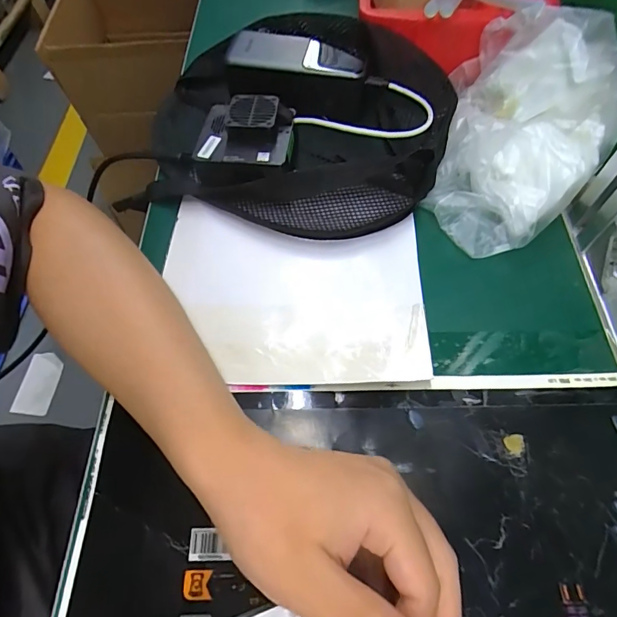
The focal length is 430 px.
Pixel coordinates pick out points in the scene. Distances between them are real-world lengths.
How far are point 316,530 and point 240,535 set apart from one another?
1.29 inches

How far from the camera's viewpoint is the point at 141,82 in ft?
2.453

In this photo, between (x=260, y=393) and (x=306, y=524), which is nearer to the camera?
(x=306, y=524)

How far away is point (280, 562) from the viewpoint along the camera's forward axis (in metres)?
0.177

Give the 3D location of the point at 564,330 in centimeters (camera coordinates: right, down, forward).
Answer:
(18.2, 1.6, 29.9)

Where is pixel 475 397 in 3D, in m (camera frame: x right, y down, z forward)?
(0.106, 0.057, 0.270)

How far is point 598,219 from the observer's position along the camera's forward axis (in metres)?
0.306

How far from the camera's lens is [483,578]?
0.767 ft

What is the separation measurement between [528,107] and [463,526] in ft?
1.056

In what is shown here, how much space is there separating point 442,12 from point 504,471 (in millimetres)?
358

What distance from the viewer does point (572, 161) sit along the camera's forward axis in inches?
12.05

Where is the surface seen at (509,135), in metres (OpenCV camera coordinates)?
(0.153, -0.132, 0.317)

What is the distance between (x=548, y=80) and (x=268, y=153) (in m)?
0.230

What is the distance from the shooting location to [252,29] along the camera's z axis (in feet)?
1.316

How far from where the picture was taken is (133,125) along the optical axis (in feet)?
2.820

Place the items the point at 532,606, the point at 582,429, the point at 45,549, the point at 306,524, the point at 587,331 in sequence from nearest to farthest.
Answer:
the point at 306,524 < the point at 532,606 < the point at 582,429 < the point at 587,331 < the point at 45,549

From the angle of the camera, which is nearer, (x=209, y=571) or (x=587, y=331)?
(x=209, y=571)

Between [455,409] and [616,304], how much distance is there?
153mm

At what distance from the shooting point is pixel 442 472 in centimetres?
25.7

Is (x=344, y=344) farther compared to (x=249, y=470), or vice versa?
(x=344, y=344)

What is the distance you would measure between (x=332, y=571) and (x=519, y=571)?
0.424 feet

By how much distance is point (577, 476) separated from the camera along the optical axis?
0.255 metres

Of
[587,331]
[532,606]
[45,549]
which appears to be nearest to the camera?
[532,606]
